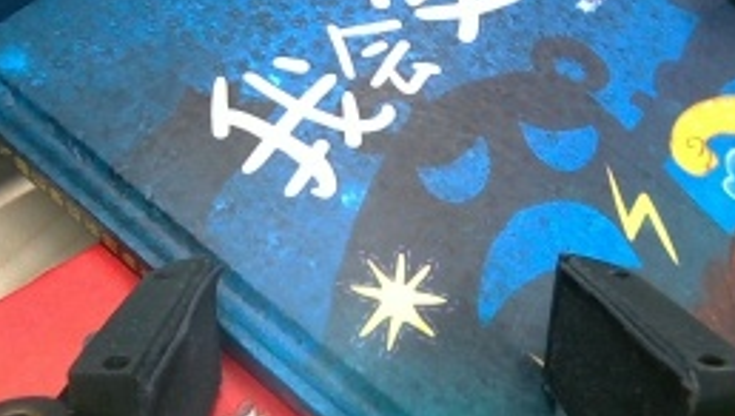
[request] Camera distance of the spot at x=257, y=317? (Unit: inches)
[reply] 3.7
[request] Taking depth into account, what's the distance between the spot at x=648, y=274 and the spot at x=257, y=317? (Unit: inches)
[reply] 2.7
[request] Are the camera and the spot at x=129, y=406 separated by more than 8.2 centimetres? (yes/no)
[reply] No
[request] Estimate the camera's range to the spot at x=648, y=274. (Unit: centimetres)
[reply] 11.0
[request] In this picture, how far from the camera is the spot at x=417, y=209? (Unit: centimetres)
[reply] 10.7
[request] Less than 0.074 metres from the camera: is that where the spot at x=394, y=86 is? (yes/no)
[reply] No
